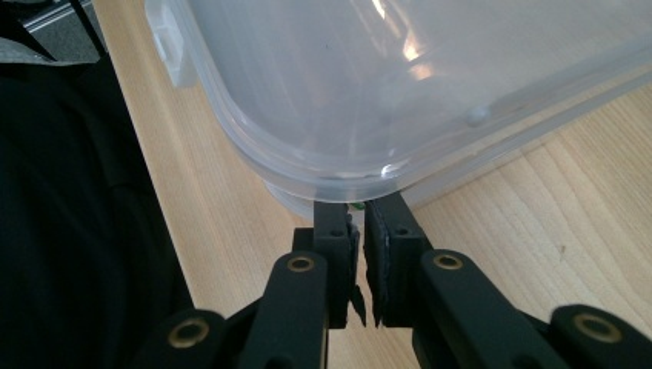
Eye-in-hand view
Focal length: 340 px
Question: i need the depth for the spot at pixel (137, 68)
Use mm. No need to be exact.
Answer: 269 millimetres.

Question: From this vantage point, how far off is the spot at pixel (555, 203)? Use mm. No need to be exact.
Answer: 203 millimetres.

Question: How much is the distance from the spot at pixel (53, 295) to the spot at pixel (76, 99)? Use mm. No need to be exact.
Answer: 184 millimetres.

